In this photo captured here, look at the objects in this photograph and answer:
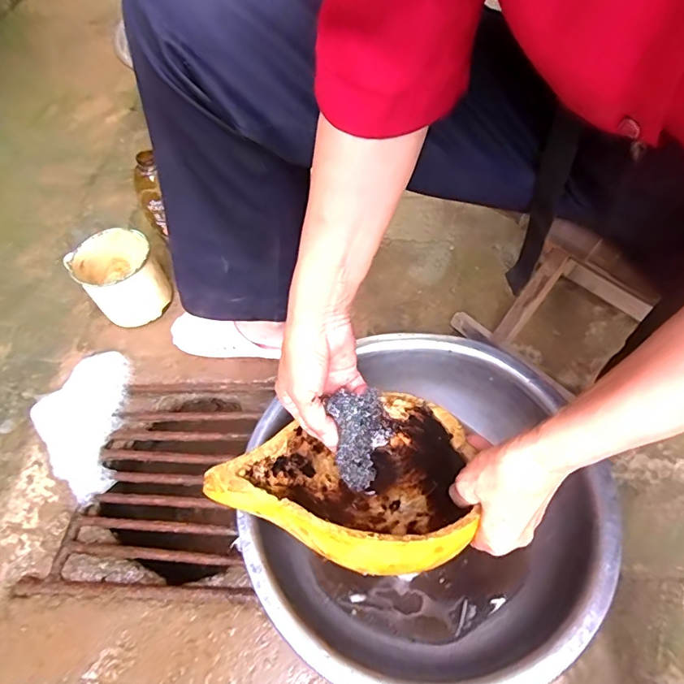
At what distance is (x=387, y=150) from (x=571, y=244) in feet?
0.722

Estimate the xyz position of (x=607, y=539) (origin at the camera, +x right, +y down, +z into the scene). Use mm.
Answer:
(238, 177, 420)

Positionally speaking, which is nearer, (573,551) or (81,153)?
(573,551)

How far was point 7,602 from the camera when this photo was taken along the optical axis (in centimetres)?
52.6

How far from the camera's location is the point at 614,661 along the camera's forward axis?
45.6 cm

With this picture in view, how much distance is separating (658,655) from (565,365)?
331 millimetres

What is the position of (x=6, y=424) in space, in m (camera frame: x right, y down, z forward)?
(-0.467, 0.115, 0.651)

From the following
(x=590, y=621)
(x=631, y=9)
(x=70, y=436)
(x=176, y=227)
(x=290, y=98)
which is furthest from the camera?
(x=70, y=436)

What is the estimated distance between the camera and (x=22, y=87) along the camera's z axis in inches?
47.87

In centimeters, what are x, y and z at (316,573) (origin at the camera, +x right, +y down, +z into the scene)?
(-2.7, 24.4, 49.4)

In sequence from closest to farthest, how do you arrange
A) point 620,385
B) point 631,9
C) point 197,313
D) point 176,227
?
point 631,9 → point 620,385 → point 176,227 → point 197,313

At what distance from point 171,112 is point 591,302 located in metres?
0.611

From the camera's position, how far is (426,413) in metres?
0.499

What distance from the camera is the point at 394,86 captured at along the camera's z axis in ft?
0.922

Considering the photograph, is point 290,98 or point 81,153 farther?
point 81,153

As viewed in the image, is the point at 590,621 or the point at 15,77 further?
the point at 15,77

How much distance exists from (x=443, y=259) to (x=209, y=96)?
510 millimetres

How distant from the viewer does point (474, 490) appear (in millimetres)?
359

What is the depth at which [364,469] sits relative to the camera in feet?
1.437

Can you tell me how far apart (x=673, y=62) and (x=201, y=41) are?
0.278 meters

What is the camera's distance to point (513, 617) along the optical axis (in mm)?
436

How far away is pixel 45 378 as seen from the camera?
27.05 inches

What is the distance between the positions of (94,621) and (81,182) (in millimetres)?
802
